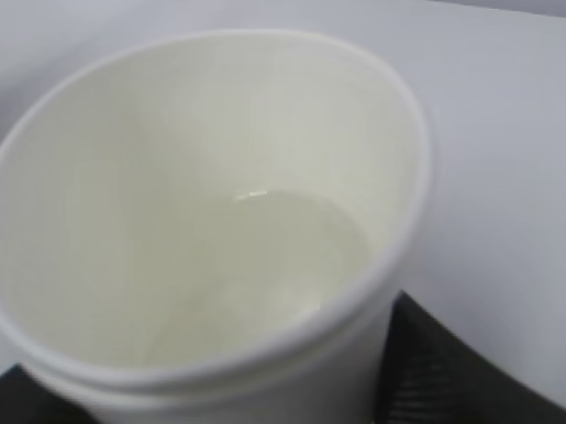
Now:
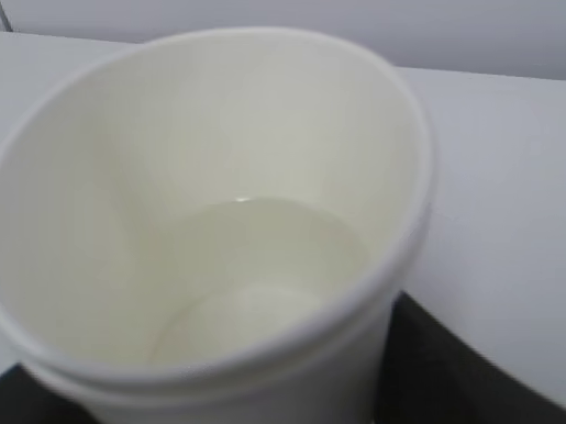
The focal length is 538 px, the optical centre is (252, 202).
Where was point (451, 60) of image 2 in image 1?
out of view
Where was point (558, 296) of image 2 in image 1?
out of view
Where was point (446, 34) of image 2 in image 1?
out of view
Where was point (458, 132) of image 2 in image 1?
out of view
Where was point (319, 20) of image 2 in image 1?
out of view
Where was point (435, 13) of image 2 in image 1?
out of view
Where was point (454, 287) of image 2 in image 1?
out of view
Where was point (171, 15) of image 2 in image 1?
out of view
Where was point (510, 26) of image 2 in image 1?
out of view
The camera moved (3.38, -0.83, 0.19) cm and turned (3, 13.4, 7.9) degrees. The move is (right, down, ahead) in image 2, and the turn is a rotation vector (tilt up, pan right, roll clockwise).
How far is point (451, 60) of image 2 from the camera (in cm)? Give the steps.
Match in image 1: out of view, so can't triangulate
Depth ≈ 29.7 cm
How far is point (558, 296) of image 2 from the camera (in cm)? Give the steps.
Match in image 1: out of view, so can't triangulate
Depth ≈ 18.0 cm
